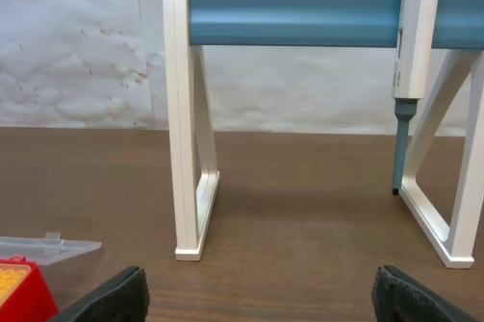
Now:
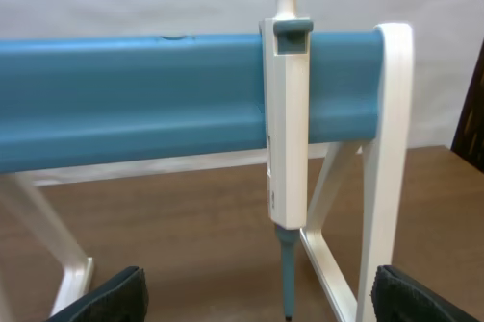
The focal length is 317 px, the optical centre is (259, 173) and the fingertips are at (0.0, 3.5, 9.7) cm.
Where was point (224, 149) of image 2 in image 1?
[360, 44]
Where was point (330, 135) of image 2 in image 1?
[448, 41]
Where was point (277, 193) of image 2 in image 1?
[403, 72]
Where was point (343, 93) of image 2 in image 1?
[464, 6]
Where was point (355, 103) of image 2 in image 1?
[472, 16]
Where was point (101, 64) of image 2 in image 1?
out of view
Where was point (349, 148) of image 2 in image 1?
[459, 73]
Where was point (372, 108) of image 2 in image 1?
out of view
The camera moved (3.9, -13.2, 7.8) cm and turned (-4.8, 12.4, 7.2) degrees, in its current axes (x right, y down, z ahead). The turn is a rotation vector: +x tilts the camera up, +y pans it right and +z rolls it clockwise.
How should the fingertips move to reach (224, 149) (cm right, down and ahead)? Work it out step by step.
In image 1: (360, 44)
Lens distortion: small
Corrected for the turn = (360, 44) rotated by (4.8, -12.4, -7.2) degrees = (273, 10)
Disparity in y = 10 - 149 = -139 px
Pixels from centre = 10 - 173 = -163 px
Depth = (focal length * move down - pixels from centre * move ahead) / disparity = (317 * (-13.2) - (-163) * 7.8) / (-139) = (-4184.4 - (-1271.4)) / (-139) = -2913 / (-139) = 21.0 cm
Right of the camera = (x - centre x) * depth / focal length = (224 - 259) * 21.0 / 317 = -2.3 cm
Down from the camera = (y - centre y) * depth / focal length = (149 - 173) * 21.0 / 317 = -1.6 cm
Offset = (right, down, depth) - fingertips = (-2.3, -1.6, 21.0) - (0.0, 3.5, 9.7) = (-2.3, -5.1, 11.3) cm
Between the fingers? no
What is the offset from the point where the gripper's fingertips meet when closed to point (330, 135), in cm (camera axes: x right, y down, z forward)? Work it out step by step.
In image 1: (448, 41)
Lens distortion: small
Corrected for the turn = (448, 41) rotated by (4.8, -12.4, -7.2) degrees = (352, 5)
Disparity in y = 5 - 135 = -130 px
Pixels from centre = 5 - 173 = -168 px
Depth = (focal length * move down - pixels from centre * move ahead) / disparity = (317 * (-13.2) - (-168) * 7.8) / (-130) = (-4184.4 - (-1310.4)) / (-130) = -2874 / (-130) = 22.1 cm
Right of the camera = (x - centre x) * depth / focal length = (330 - 259) * 22.1 / 317 = 4.9 cm
Down from the camera = (y - centre y) * depth / focal length = (135 - 173) * 22.1 / 317 = -2.6 cm
Offset = (right, down, depth) - fingertips = (4.9, -2.6, 22.1) - (0.0, 3.5, 9.7) = (4.9, -6.1, 12.4) cm
Between the fingers? no
